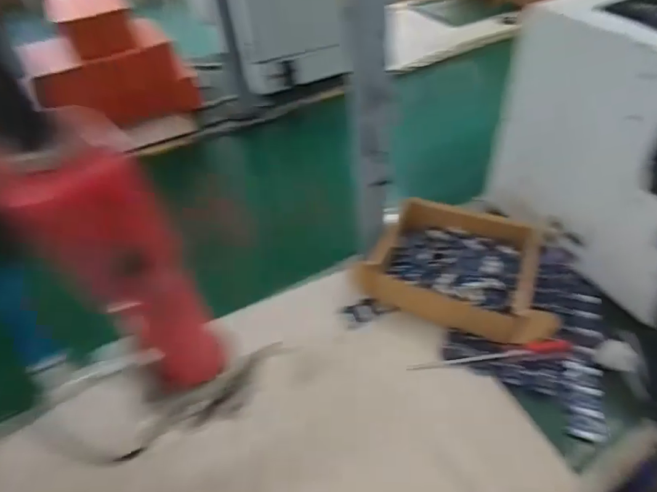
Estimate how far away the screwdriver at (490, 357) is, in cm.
46.4
